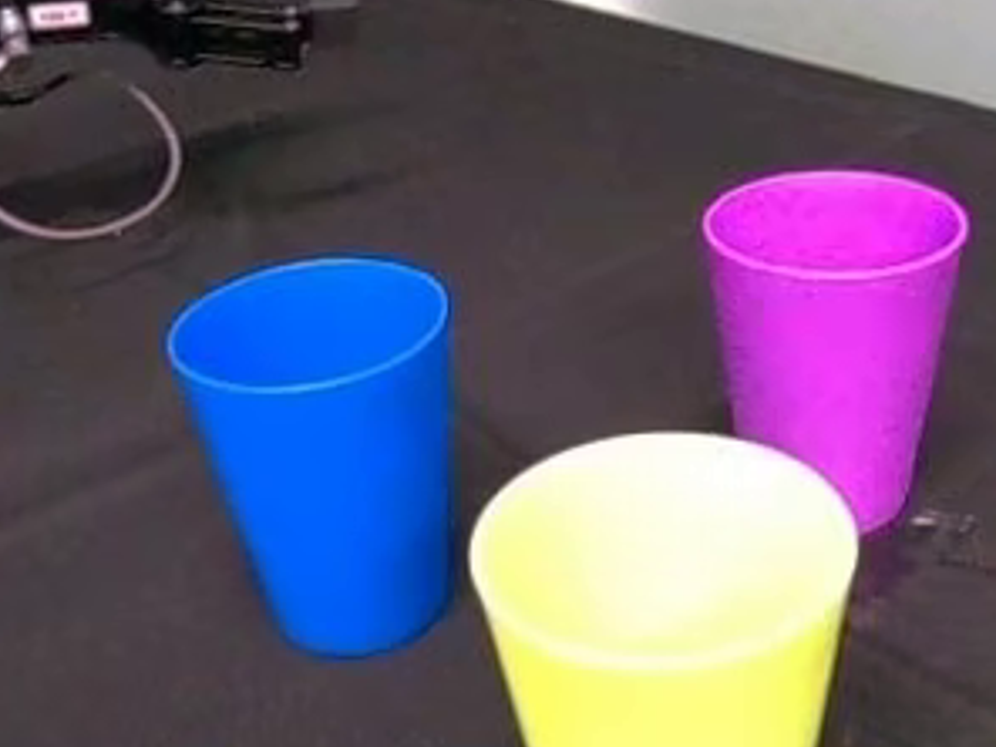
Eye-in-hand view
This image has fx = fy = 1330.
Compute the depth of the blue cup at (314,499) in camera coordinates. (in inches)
about 11.4 in

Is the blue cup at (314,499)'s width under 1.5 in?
no

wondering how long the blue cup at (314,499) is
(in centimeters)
about 9.5 cm

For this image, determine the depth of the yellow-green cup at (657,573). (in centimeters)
about 25.0 cm

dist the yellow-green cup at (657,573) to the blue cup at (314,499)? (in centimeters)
about 8.3 cm

